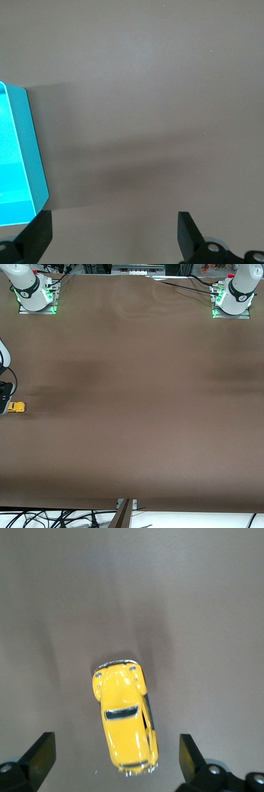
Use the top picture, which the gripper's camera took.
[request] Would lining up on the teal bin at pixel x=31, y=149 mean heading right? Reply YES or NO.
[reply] NO.
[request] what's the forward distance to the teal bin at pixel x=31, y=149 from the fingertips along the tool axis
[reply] Around 13.4 inches.
